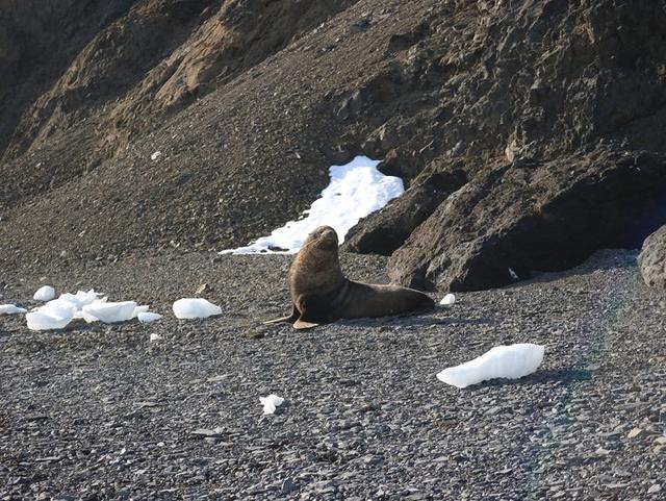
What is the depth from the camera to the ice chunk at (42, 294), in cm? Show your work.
Opposite edges: (33, 294), (55, 294)
Actual size across the view ≈ 34.2 cm
Size in pixels = 55 - 33 = 22 px
Focal length ≈ 1210 px
Depth = focal length · actual size / size in pixels = 1210 · 34.2 / 22 = 1881.0 cm
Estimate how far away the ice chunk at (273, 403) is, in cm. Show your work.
Opposite edges: (260, 405), (284, 398)
Actual size across the view ≈ 18.1 cm
Size in pixels = √((284 - 260)² + (405 - 398)²) = 25 px
Depth = focal length · actual size / size in pixels = 1210 · 18.1 / 25 = 876.0 cm
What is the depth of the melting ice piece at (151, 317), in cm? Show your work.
Opposite edges: (136, 317), (162, 316)
Actual size across the view ≈ 30.7 cm
Size in pixels = √((162 - 136)² + (317 - 316)²) = 26 px
Depth = focal length · actual size / size in pixels = 1210 · 30.7 / 26 = 1428.7 cm
